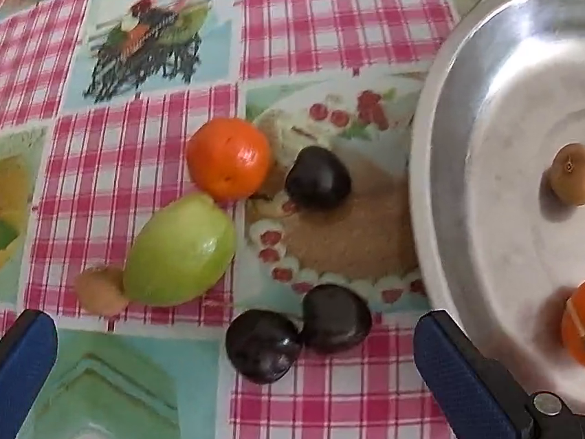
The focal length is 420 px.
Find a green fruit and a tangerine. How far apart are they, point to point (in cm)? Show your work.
Green fruit: pixel (183, 252), depth ≈ 16.0 cm
Tangerine: pixel (228, 156), depth ≈ 17.1 cm
Offset in the image plane ≈ 4.2 cm
Depth offset = 17.1 − 16.0 = 1.1 cm
Total distance = √(offset in the image plane² + depth offset²) = √(4.2² + 1.1²) = 4.3 cm
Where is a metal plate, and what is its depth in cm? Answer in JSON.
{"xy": [549, 66], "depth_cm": 16.7}
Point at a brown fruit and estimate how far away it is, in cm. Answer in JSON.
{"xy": [576, 168], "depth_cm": 13.1}
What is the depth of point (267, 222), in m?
0.19
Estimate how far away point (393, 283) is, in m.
0.16
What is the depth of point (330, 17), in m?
0.22
